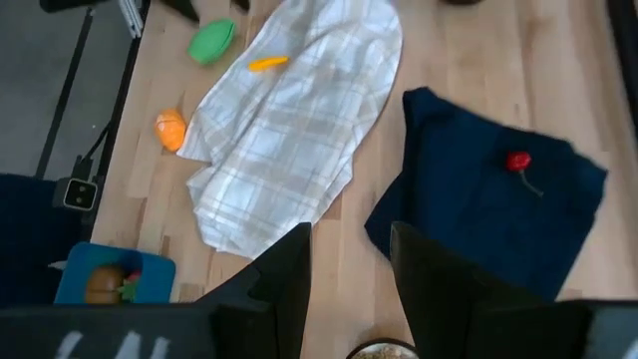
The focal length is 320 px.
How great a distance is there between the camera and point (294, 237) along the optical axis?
0.299 ft

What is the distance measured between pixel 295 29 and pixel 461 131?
297 mm

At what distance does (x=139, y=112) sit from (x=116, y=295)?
12.05 inches

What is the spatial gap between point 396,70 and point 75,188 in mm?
507

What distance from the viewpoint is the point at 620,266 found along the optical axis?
1.041 feet

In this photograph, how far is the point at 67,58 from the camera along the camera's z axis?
2.122m

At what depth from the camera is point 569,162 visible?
1.132 feet

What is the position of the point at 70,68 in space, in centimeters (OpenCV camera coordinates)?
(-165.7, -72.6, 208.6)

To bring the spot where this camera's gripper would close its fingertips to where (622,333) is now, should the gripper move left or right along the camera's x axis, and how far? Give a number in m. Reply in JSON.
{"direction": "right", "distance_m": 0.023}

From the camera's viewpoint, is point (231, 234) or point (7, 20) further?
point (7, 20)

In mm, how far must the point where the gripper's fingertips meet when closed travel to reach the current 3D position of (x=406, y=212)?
264

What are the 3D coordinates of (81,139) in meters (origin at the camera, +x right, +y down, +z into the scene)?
(-1.423, -0.238, 1.873)

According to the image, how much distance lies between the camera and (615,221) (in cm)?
32.9

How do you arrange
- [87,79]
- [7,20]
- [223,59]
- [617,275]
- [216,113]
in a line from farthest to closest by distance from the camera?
[7,20], [87,79], [223,59], [216,113], [617,275]

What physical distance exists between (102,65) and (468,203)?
2.385 metres

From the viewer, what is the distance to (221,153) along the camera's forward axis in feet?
1.533

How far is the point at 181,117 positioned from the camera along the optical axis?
0.519 meters

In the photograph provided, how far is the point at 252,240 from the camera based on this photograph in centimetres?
40.8

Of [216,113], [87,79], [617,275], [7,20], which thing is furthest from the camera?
[7,20]

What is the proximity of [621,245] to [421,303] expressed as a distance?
14.46 inches

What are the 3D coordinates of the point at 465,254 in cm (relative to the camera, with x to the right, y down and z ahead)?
(15.2, 8.1, 34.7)

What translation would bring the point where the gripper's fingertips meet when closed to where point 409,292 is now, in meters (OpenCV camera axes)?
(0.013, 0.012, -0.021)

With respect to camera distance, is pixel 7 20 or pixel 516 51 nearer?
pixel 516 51

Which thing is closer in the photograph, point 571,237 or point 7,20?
point 571,237

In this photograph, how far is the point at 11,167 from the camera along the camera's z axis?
1.964 m

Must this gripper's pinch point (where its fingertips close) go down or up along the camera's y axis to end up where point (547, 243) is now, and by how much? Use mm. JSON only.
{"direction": "down", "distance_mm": 49}

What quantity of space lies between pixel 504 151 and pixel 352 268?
225 mm
